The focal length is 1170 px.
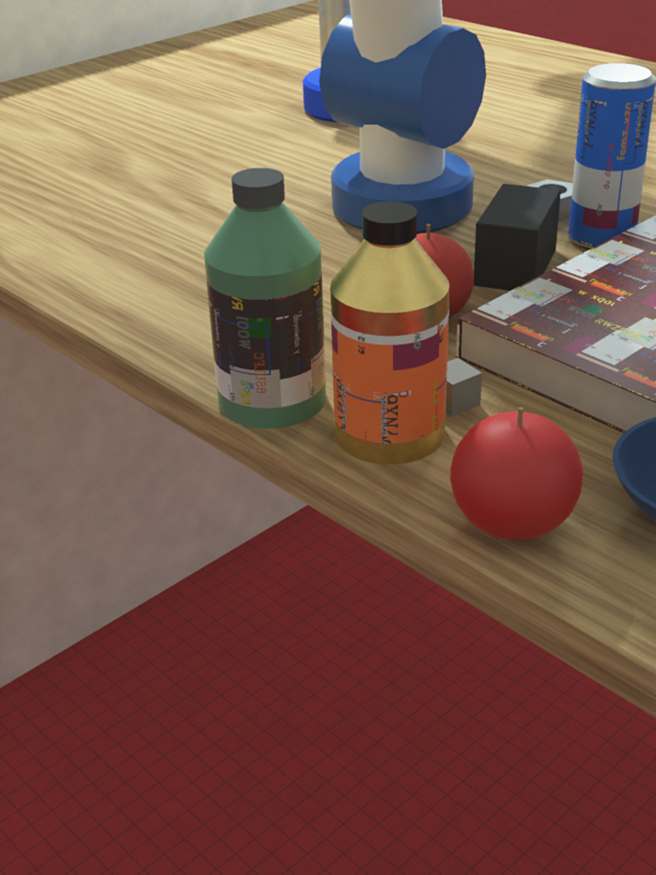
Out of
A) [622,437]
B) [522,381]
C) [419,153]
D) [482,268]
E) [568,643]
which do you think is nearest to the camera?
[568,643]

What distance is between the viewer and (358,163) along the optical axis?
998mm

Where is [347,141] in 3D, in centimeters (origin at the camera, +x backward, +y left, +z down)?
(-114.6, -1.9, -29.1)

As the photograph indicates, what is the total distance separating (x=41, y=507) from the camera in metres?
1.64

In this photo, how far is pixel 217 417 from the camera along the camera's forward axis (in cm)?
73.8

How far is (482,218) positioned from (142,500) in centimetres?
102.9

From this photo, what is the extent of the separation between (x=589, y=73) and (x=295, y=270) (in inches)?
13.24

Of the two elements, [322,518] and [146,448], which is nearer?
[146,448]

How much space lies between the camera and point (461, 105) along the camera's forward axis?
0.93 m

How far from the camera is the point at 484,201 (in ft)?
3.31

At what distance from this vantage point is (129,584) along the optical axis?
5.973 ft

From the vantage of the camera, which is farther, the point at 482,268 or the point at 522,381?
the point at 482,268

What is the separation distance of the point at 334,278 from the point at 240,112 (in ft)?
2.07

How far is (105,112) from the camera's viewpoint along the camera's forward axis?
1243 millimetres

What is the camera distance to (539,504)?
1.926 ft

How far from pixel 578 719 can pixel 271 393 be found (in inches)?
42.70

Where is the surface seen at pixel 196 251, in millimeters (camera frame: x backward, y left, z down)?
(-942, 106, -150)
